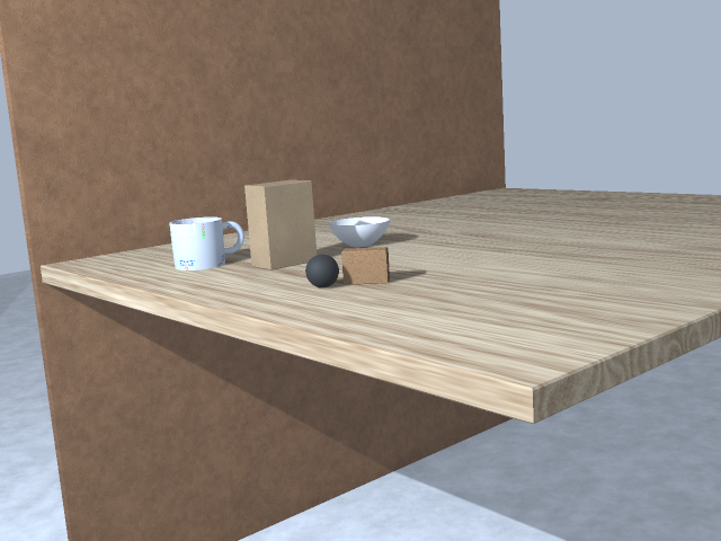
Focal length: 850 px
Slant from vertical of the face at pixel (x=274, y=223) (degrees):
0 degrees
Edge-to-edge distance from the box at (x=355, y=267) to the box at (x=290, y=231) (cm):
16 cm
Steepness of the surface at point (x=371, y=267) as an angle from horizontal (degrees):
90 degrees
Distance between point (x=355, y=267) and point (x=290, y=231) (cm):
19 cm
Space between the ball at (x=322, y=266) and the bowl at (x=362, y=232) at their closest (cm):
26 cm
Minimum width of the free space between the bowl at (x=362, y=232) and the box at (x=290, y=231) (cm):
8 cm
